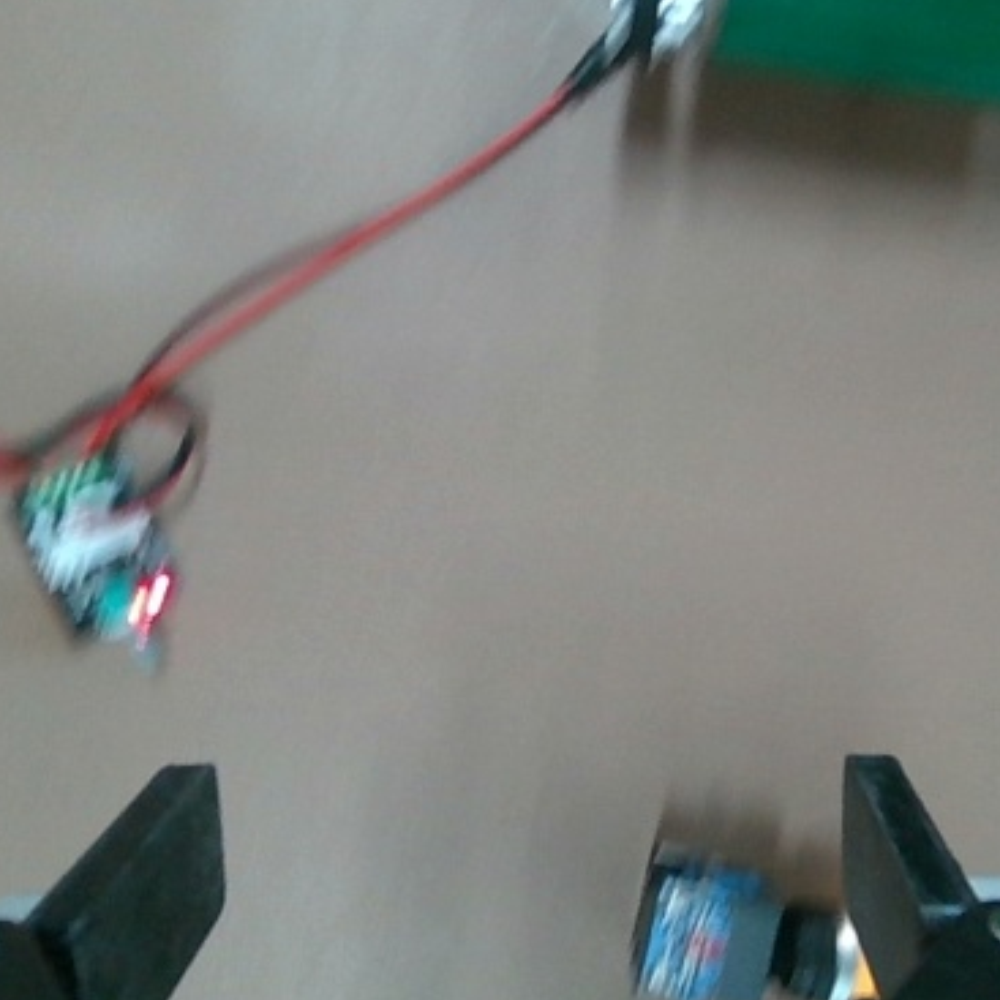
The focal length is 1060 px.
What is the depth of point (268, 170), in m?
0.335
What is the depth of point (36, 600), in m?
0.327
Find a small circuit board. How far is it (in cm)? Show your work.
Location: (96, 549)
Edge pixels: (61, 469), (149, 659)
Size in pixels = √((149 - 61)² + (659 - 469)²) = 209 px
Physical size ≈ 6.5 cm
Distance from the camera = focal length · physical size / size in pixels = 1060 · 6.5 / 209 = 33.0 cm
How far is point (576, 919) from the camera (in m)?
0.341
